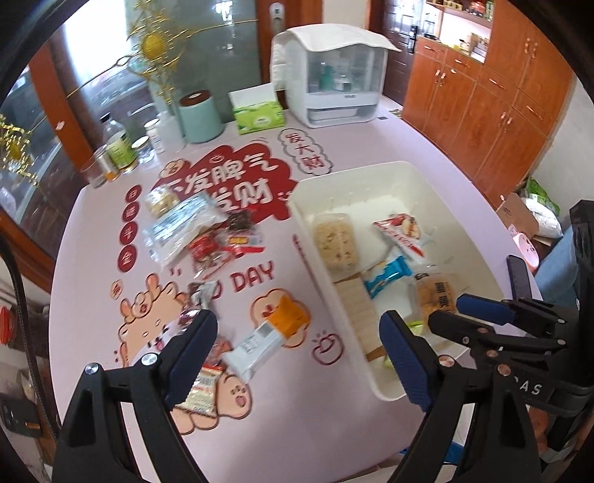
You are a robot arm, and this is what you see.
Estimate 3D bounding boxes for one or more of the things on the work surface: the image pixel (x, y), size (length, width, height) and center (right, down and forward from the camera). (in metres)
orange and white snack: [287, 317], [0.127, 0.045, 0.020], [-0.041, 0.131, 0.284] m
red snack packet: [204, 246], [0.045, 0.035, 0.031], [-0.150, 0.012, 0.355] m
white plastic packet: [173, 232], [0.148, 0.104, 0.044], [-0.204, -0.023, 0.371] m

